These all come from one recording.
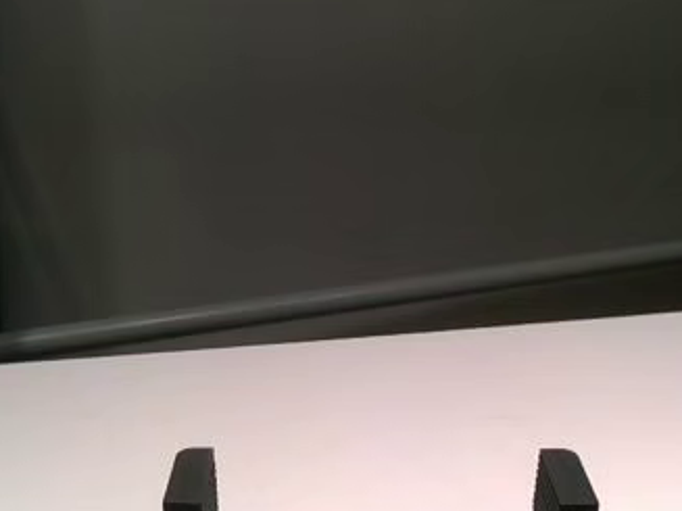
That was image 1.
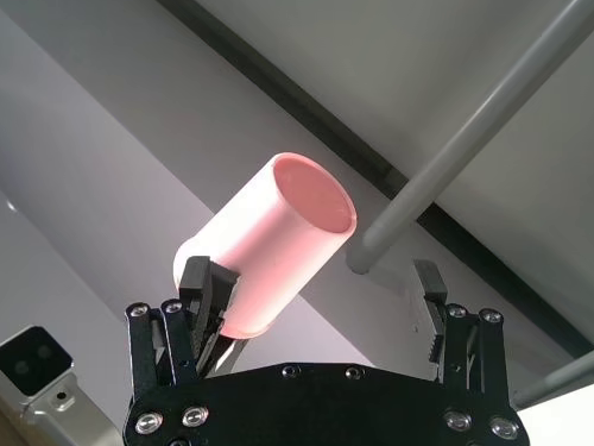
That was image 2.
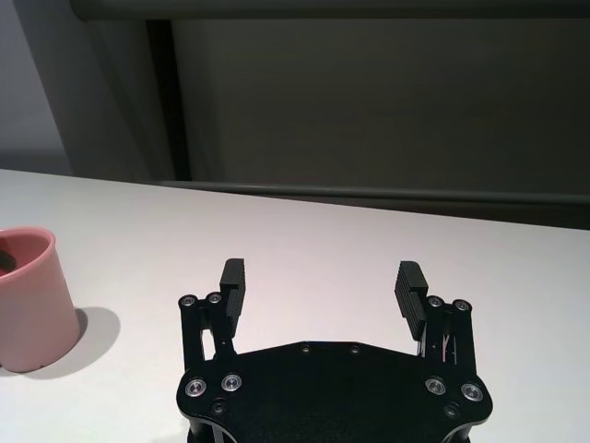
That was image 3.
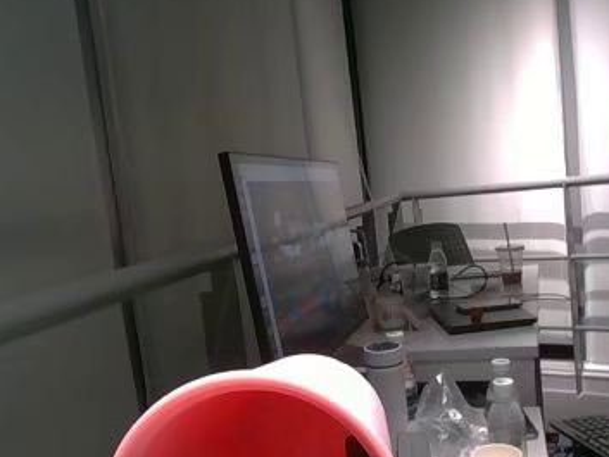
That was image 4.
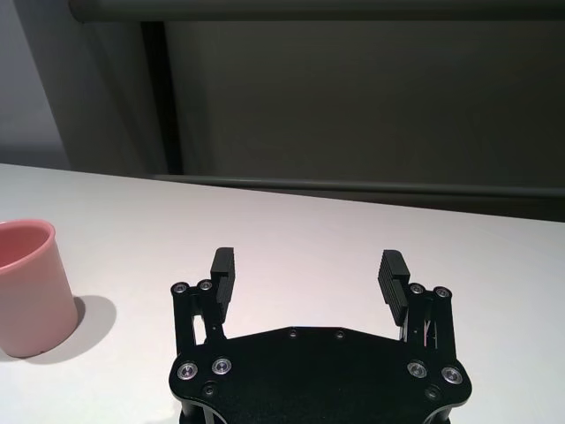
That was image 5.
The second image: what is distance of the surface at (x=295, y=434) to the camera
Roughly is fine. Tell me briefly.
Maybe 10 cm.

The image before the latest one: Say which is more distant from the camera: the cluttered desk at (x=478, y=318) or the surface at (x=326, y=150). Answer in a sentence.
That would be the surface at (x=326, y=150).

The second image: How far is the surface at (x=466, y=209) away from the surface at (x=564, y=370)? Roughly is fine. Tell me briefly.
approx 32 cm

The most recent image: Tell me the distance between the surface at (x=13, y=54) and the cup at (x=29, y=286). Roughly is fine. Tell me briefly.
roughly 49 cm

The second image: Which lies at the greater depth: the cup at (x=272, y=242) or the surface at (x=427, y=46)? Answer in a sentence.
My answer is the surface at (x=427, y=46).

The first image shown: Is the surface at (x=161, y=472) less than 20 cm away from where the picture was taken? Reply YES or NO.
NO.

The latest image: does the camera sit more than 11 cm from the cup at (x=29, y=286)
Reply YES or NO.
YES.

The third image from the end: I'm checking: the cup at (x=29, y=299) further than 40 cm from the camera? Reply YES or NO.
NO.

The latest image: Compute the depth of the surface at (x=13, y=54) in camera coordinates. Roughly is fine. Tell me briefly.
About 53 cm from the camera.

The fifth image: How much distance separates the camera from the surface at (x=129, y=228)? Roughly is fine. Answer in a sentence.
It's 40 cm away.

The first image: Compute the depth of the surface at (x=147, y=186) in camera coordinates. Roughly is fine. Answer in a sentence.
Its depth is about 83 cm.

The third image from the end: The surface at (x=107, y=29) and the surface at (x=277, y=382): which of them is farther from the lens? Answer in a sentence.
The surface at (x=107, y=29), it's more distant.

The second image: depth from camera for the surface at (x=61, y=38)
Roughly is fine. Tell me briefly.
89 cm or so.

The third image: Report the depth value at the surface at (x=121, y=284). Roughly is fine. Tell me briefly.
Roughly 33 cm.

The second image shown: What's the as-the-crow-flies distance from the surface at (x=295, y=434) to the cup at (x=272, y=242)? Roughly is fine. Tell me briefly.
12 cm or so.

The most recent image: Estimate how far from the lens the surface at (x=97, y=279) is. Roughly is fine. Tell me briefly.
About 33 cm from the camera.

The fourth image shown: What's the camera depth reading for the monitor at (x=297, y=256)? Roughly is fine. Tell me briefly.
Depth: 119 cm.

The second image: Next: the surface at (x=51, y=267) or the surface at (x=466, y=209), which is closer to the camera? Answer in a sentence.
The surface at (x=466, y=209) sits closer.

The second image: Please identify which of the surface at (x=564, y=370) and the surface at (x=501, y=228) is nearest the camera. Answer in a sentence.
The surface at (x=564, y=370) is nearer the lens.

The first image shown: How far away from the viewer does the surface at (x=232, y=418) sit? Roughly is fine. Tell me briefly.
Estimated at 36 cm.

